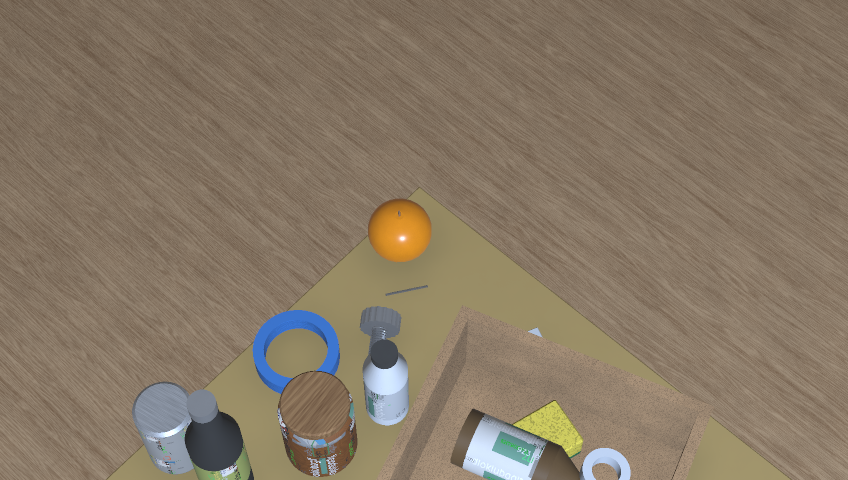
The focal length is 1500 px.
A straight line from the can located at (164, 425) to pixel (229, 347) would be 0.92 metres long.
A straight line from pixel (289, 422) to the bolt located at (380, 323) would be 0.20 metres long.
A straight line from pixel (128, 30) to the bottle located at (386, 383) would be 1.43 metres long.
A straight line from pixel (365, 223) to pixel (38, 139) would be 0.63 metres long.
A straight line from pixel (466, 206) to pixel (710, 305) would be 0.46 metres long.
